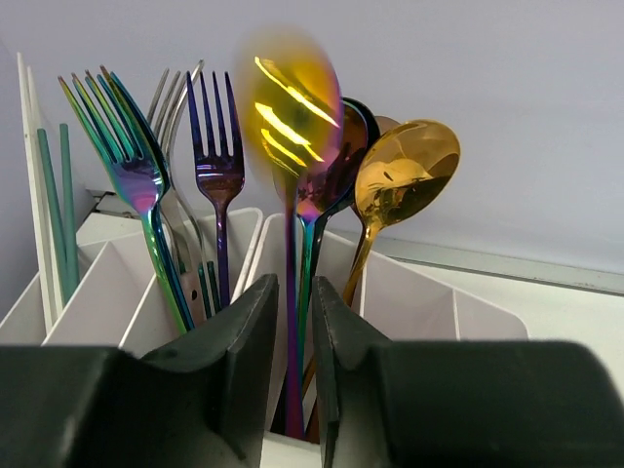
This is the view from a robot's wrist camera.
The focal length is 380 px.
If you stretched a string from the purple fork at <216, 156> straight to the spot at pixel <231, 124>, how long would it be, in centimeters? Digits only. 1.7
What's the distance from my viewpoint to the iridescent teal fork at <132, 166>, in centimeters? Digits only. 16.8
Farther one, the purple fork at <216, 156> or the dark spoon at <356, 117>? purple fork
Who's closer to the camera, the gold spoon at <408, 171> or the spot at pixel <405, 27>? gold spoon at <408, 171>
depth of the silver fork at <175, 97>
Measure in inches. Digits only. 6.5
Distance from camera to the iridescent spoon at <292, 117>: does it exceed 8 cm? yes
